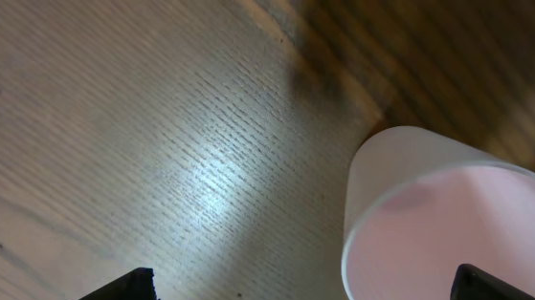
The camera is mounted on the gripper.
To be level with the pink cup, the gripper must still advance 7.7 cm.
Taken left-right from the claw, the pink cup is located 8.6 cm right.
